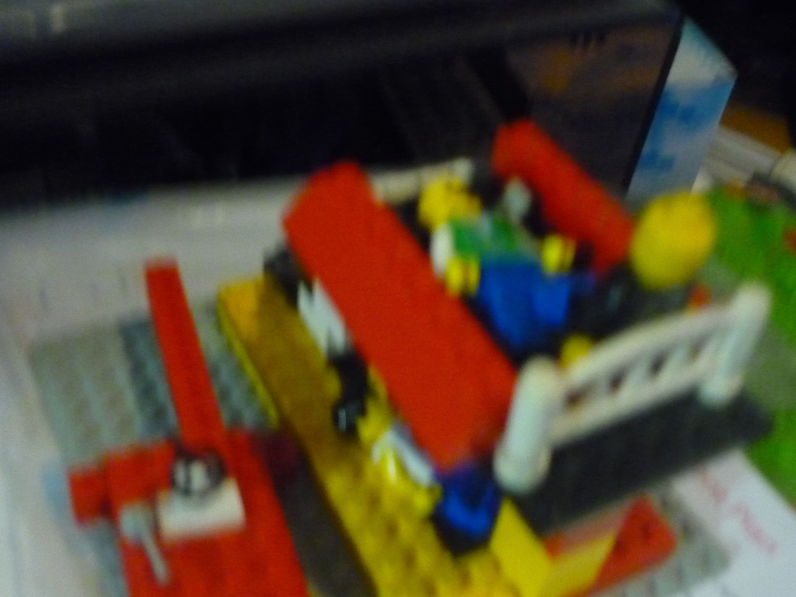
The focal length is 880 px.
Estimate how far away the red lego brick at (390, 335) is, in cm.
15.3
